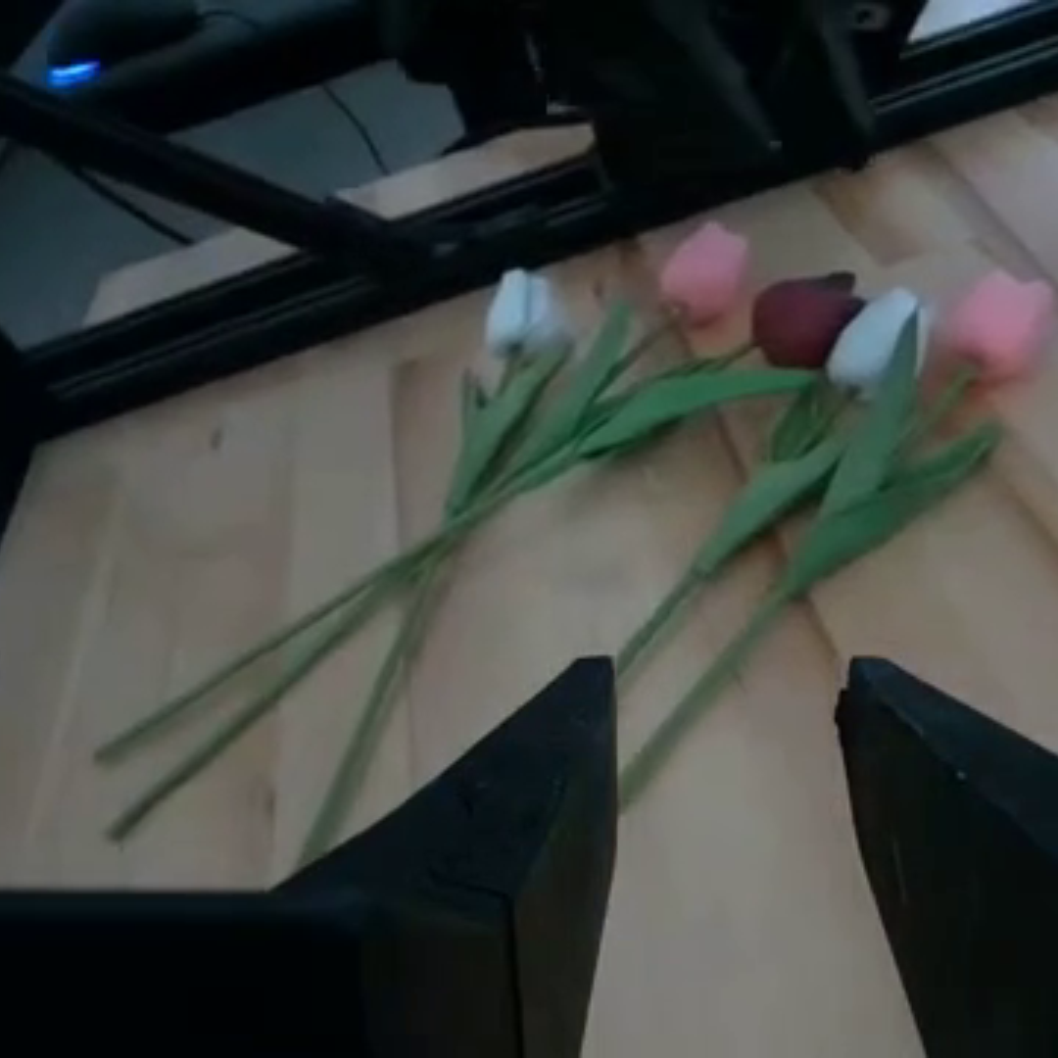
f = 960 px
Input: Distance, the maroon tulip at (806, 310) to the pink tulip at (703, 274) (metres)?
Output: 0.064
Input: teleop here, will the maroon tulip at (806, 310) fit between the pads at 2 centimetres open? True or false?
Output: false
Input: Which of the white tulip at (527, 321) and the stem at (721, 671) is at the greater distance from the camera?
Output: white tulip
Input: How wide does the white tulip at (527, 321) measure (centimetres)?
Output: 3.4
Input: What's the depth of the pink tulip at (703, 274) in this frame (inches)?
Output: 16.2
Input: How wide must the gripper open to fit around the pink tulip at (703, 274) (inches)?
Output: 1.7
